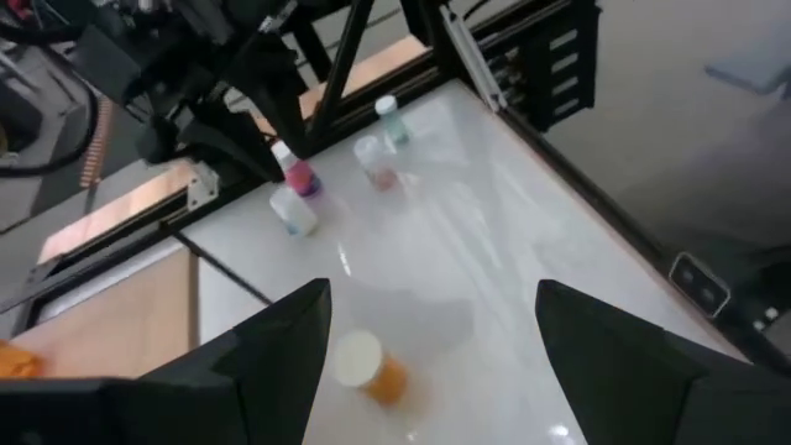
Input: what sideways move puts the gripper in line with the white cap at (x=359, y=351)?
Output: left: 0.043 m
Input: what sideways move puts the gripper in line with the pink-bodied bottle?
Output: left: 0.135 m
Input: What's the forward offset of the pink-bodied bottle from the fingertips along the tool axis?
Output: 0.409 m
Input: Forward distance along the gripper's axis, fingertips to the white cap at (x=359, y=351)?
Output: 0.167 m
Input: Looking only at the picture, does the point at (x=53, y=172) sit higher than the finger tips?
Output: yes
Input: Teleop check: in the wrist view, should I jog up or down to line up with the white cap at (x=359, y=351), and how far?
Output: down: 0.146 m
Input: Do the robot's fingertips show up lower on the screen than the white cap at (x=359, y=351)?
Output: no
